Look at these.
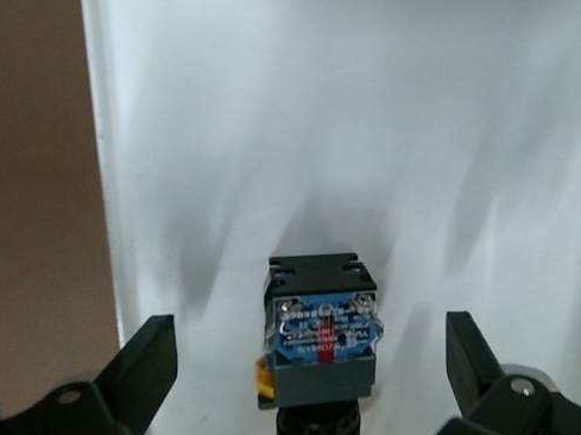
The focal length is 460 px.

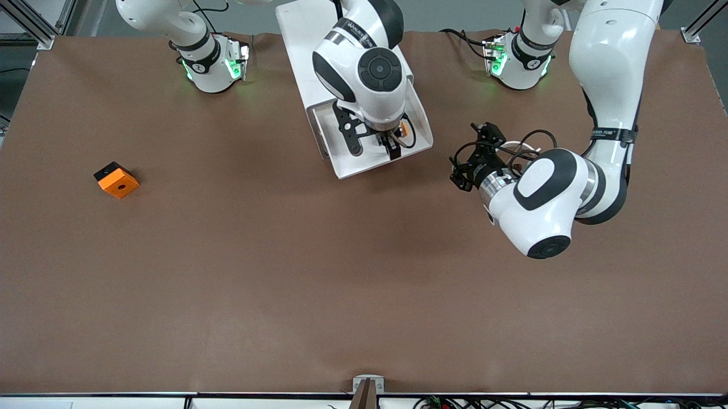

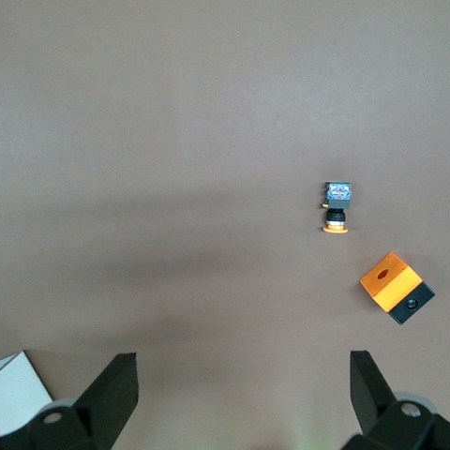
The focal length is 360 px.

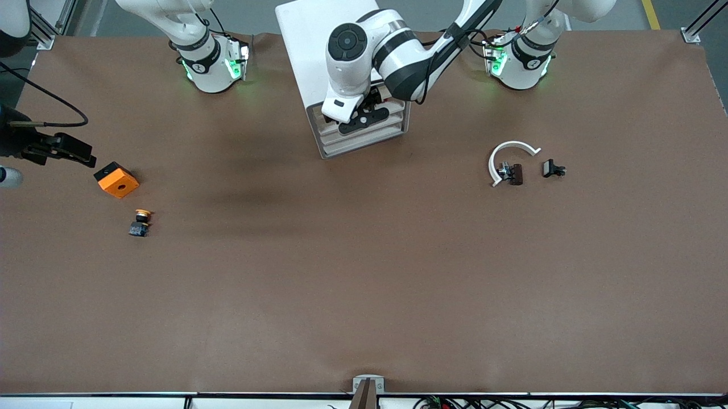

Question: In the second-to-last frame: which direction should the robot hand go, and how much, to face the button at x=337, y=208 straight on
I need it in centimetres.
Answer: Right: 12.3 centimeters and up: 4.1 centimeters.

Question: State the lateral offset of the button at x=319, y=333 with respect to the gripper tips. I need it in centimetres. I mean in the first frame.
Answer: Right: 0.4 centimeters.

